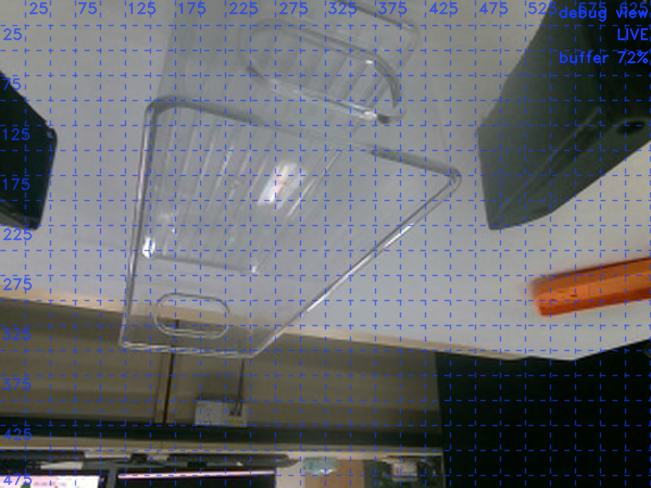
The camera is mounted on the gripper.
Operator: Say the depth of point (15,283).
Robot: 38.2 cm
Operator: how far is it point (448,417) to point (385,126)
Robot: 142.6 cm
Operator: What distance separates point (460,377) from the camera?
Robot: 142.8 cm
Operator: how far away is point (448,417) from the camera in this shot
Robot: 139.1 cm
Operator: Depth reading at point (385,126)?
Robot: 14.2 cm
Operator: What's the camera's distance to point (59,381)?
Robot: 130.3 cm
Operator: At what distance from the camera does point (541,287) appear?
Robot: 40.0 cm
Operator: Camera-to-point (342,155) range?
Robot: 23.8 cm
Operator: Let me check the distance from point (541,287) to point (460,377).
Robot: 112.5 cm
